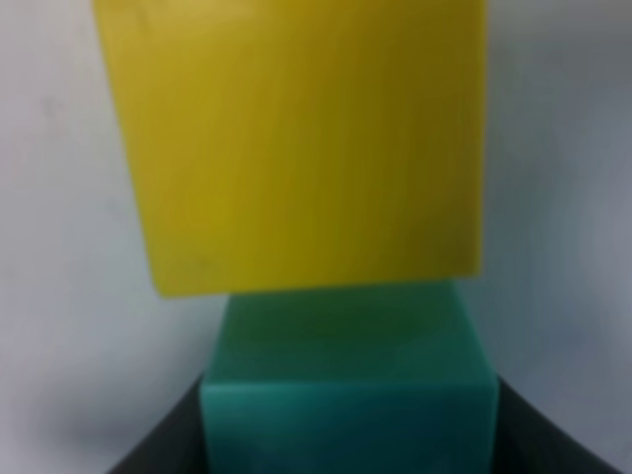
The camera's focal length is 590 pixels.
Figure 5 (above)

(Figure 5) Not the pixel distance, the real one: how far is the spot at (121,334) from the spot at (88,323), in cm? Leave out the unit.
0.8
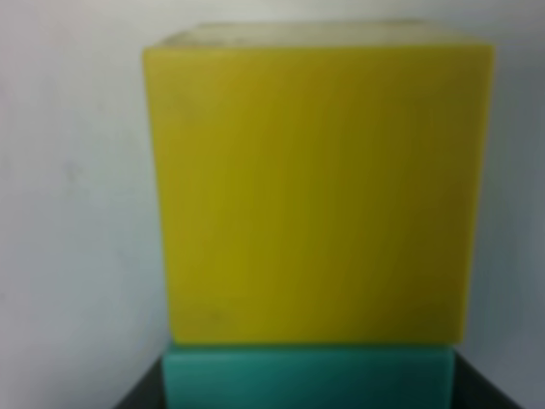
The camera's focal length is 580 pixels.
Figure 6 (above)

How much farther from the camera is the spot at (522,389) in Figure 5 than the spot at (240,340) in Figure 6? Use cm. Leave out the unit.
4.9
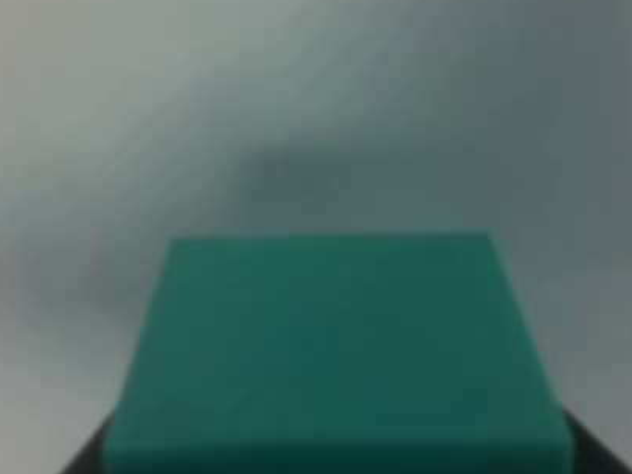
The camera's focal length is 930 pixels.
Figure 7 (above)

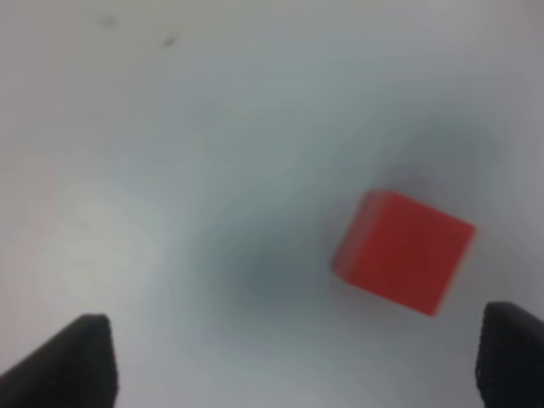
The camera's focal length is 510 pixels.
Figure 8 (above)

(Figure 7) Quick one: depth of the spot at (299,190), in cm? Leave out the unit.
16.6
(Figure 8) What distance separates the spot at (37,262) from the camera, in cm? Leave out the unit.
24.5
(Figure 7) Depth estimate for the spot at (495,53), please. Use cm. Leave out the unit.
15.5
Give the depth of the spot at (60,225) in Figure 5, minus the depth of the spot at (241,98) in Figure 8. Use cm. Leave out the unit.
-12.5
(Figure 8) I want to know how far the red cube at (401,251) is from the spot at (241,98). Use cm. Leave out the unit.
10.5
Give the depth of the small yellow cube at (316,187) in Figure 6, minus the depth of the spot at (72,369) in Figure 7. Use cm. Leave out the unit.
-9.5
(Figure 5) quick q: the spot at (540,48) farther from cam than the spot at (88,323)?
Nope
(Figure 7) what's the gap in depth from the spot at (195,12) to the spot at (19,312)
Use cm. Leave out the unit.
2.8
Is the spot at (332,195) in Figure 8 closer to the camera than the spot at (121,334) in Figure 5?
Nope
